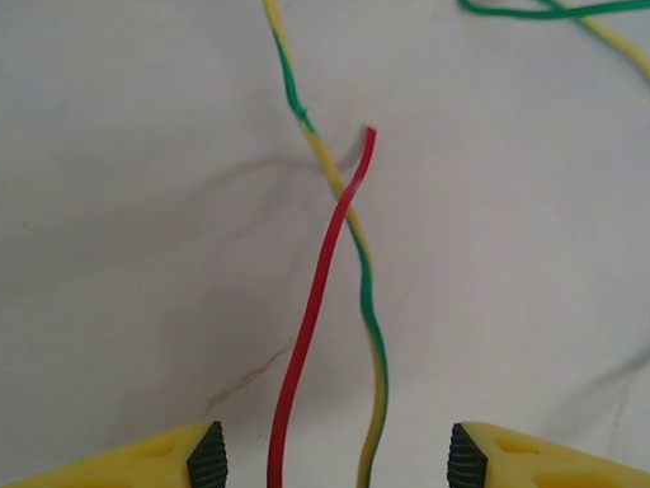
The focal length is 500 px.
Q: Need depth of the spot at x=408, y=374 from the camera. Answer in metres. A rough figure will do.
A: Approx. 0.13 metres.
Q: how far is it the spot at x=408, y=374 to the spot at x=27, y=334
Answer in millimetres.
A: Approx. 96 millimetres.
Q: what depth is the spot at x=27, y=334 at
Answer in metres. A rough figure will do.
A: Approx. 0.12 metres.
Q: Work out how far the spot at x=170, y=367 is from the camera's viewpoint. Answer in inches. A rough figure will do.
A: Approx. 5 inches.
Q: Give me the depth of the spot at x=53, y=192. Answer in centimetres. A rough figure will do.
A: Approx. 12 centimetres.
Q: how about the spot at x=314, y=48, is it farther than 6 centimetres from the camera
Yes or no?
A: Yes.
